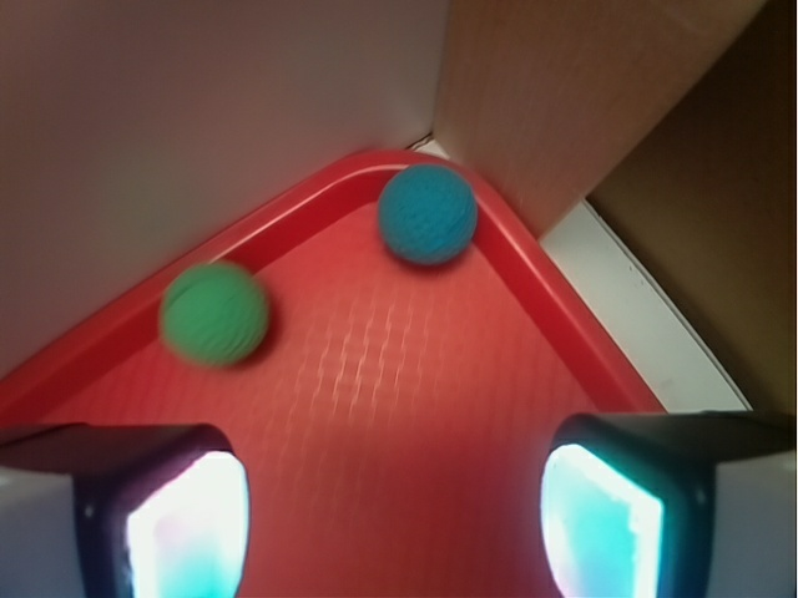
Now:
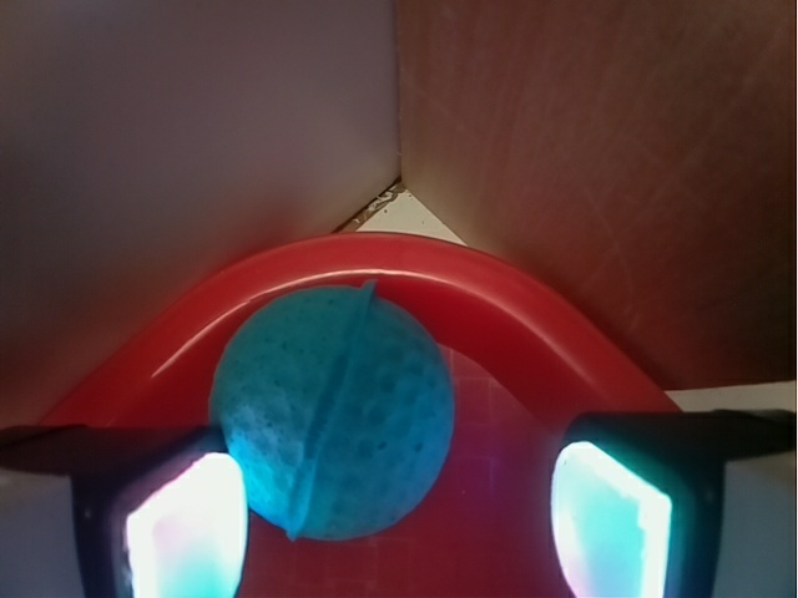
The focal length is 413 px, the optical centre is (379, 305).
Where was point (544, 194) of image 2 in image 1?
[488, 142]
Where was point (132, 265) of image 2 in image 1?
[318, 146]
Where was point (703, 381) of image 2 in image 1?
[543, 226]
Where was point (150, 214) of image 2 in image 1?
[334, 126]
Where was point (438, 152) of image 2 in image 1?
[450, 120]
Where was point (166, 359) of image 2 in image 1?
[317, 194]
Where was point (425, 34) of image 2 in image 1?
[451, 72]
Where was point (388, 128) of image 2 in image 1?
[429, 106]
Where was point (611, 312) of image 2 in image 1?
[513, 197]
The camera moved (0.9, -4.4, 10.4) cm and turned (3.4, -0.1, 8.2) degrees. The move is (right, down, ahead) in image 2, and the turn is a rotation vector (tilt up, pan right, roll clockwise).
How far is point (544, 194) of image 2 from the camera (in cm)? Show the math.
Same point in image 1: (488, 142)
Lens distortion: small
Corrected for the turn = (488, 142) rotated by (-3.4, 0.1, -8.2) degrees = (464, 156)
Parallax in x = 464 - 544 = -80 px
Pixels from centre = 464 - 379 = 85 px
Depth = (focal length * move right - pixels from centre * move ahead) / parallax = (413 * 0.9 - 85 * 10.4) / (-80) = (371.7 - 884) / (-80) = -512.3 / (-80) = 6.4 cm
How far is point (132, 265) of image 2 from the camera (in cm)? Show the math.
Same point in image 1: (318, 146)
Lens distortion: small
Corrected for the turn = (318, 146) rotated by (-3.4, 0.1, -8.2) degrees = (300, 183)
Parallax in x = 300 - 132 = 168 px
Pixels from centre = 300 - 379 = -79 px
Depth = (focal length * move right - pixels from centre * move ahead) / parallax = (413 * 0.9 - (-79) * 10.4) / 168 = (371.7 - (-821.6)) / 168 = 1193.3 / 168 = 7.1 cm
